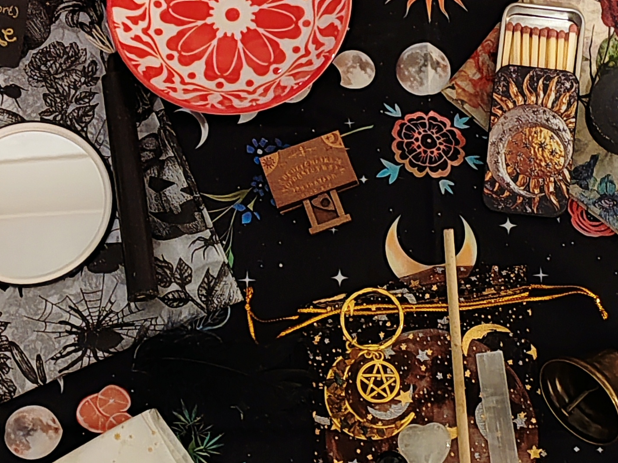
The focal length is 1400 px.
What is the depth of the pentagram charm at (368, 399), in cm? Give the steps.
Edge pixels: (373, 351), (373, 439)
Actual size ≈ 3.5 cm
Size in the image = 439 - 351 = 88 px
Distance from the camera = focal length * actual size / size in the image = 1400 * 3.5 / 88 = 55.7 cm
